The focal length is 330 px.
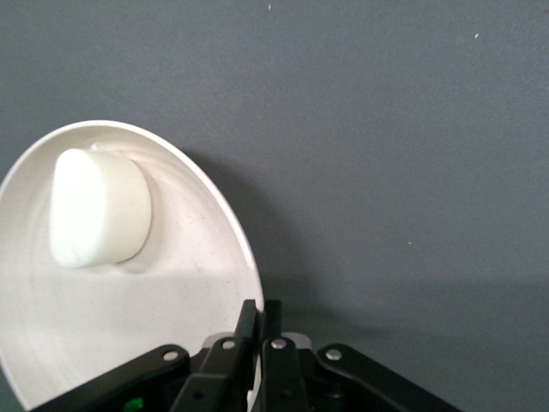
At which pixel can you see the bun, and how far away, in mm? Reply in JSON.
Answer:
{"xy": [99, 209], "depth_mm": 151}

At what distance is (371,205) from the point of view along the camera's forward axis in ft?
0.59

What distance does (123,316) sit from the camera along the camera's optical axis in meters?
0.19

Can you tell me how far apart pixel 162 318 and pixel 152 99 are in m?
0.13

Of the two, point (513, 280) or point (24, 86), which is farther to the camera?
point (24, 86)

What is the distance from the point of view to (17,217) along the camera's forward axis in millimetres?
191

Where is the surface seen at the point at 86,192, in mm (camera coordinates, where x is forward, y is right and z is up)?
(151, -87, 7)

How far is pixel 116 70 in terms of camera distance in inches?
8.04

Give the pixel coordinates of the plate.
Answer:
(180,343)

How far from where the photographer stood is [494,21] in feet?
0.53

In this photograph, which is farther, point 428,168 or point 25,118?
point 25,118

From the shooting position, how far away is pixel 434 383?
0.592ft

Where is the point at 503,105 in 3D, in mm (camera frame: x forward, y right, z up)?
(164, 113, 51)

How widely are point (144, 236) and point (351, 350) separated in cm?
12.1

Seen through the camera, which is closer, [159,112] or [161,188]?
[161,188]

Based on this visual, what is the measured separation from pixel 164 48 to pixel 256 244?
0.13 meters

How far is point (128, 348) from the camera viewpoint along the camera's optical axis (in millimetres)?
193

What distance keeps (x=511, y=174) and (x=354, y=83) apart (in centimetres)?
9.2

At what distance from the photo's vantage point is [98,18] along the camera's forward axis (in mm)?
204
